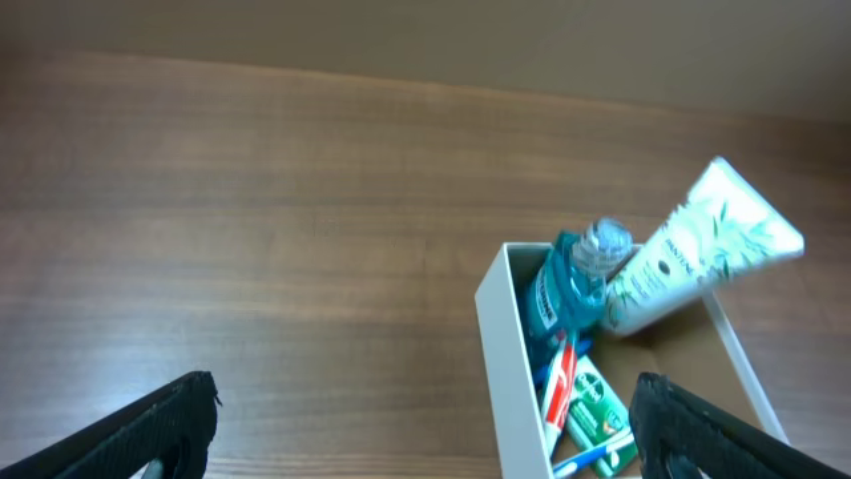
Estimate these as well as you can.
**Which is the closer one to the gripper tips, the white Pantene tube or the blue mouthwash bottle?**
the blue mouthwash bottle

